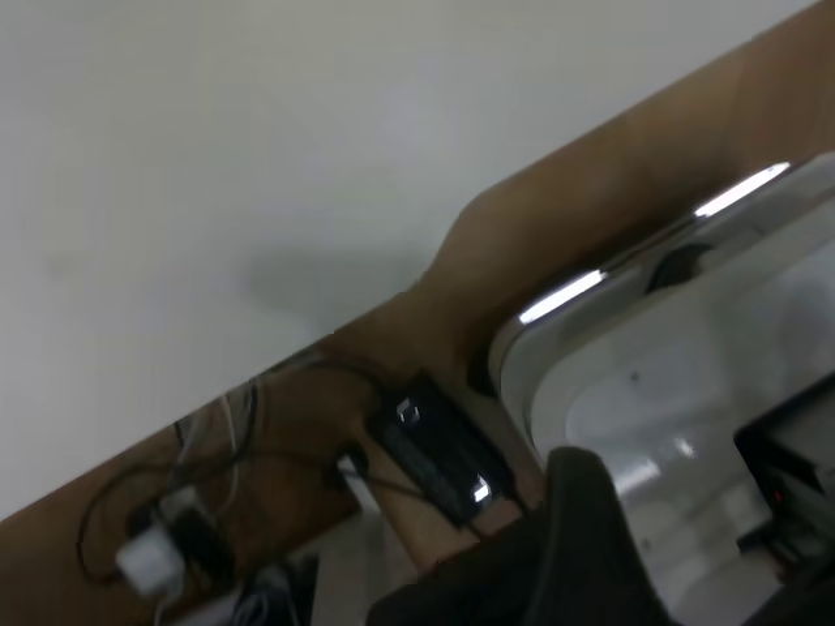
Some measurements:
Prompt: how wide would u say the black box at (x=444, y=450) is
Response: 13.7 cm

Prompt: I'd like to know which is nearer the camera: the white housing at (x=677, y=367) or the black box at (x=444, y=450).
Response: the white housing

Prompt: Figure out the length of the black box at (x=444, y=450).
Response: 24.5 cm

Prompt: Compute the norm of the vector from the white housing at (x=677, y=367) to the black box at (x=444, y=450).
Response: 64.9 cm

